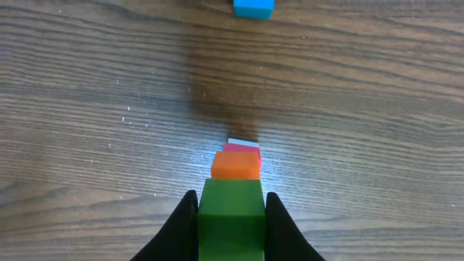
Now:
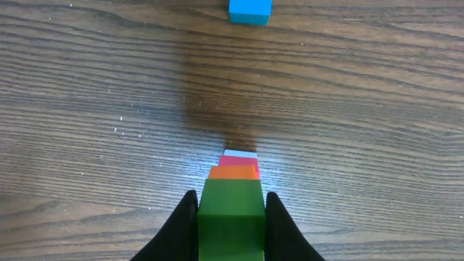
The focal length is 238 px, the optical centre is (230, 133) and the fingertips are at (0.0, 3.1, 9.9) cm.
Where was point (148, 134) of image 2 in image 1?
[154, 124]
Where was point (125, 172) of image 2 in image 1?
[132, 160]
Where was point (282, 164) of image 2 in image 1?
[282, 153]
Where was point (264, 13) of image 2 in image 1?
[267, 7]
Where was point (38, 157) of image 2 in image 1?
[50, 145]
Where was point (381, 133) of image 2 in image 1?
[378, 124]
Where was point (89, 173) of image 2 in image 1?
[98, 161]
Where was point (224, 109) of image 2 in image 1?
[228, 100]
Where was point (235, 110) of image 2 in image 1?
[238, 101]
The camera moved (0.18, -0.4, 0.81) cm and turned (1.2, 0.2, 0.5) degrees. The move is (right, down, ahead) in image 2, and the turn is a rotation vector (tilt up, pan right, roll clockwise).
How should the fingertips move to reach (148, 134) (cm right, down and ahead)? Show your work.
Same point in image 1: (154, 124)
Lens distortion: small
Corrected for the turn = (154, 124) rotated by (-1.2, -0.2, -0.5) degrees = (153, 130)
Shift in x = 153 - 148 = 5 px, too small to triangulate
Depth by eye: about 19.1 cm
Right of the camera = (x - centre x) * depth / focal length = (148 - 230) * 19.1 / 238 = -6.6 cm
Down from the camera = (y - centre y) * depth / focal length = (134 - 133) * 19.1 / 238 = 0.1 cm
From the fingertips = (right, down, depth) - fingertips = (-6.6, 0.1, 19.1) - (0.0, 3.1, 9.9) = (-6.6, -3.0, 9.2) cm
Between the fingers? no
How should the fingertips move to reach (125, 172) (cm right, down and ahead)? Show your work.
Same point in image 1: (132, 160)
Lens distortion: small
Corrected for the turn = (132, 160) rotated by (-1.2, -0.2, -0.5) degrees = (131, 166)
Shift in x = 131 - 125 = 6 px, too small to triangulate
Depth by eye: about 19.9 cm
Right of the camera = (x - centre x) * depth / focal length = (125 - 230) * 19.9 / 238 = -8.8 cm
Down from the camera = (y - centre y) * depth / focal length = (172 - 133) * 19.9 / 238 = 3.3 cm
From the fingertips = (right, down, depth) - fingertips = (-8.8, 3.3, 19.9) - (0.0, 3.1, 9.9) = (-8.8, 0.2, 10.0) cm
Between the fingers? no
